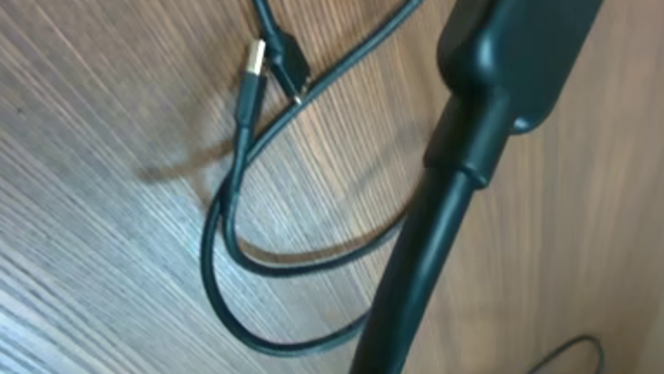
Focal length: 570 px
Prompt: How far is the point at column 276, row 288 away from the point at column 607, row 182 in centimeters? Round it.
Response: 29

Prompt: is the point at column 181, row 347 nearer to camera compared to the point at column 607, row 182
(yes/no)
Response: Yes.

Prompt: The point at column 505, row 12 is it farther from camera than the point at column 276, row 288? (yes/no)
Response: No.

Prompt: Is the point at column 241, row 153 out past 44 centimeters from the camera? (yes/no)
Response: No.

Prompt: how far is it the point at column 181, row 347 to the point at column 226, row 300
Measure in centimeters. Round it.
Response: 4

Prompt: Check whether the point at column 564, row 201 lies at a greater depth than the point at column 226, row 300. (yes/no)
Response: Yes.

